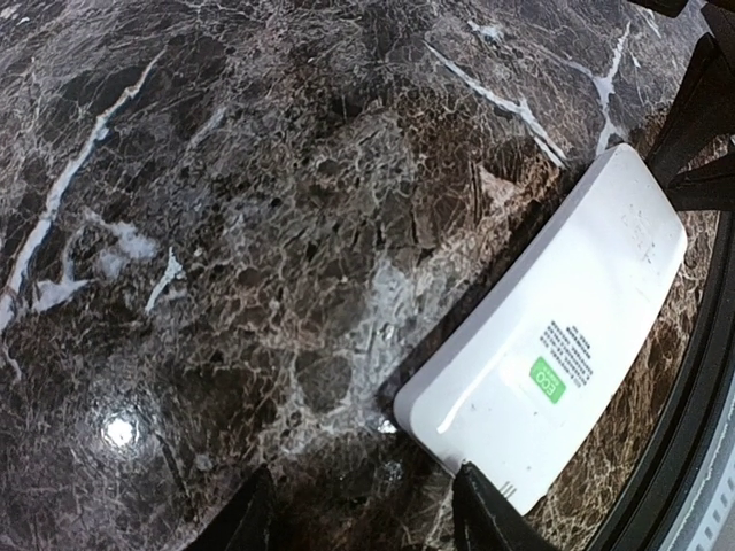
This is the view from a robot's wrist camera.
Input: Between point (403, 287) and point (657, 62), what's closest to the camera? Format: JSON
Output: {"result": "point (403, 287)"}
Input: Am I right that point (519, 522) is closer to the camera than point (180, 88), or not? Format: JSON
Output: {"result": true}
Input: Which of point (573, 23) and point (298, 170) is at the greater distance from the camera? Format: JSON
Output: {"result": "point (573, 23)"}
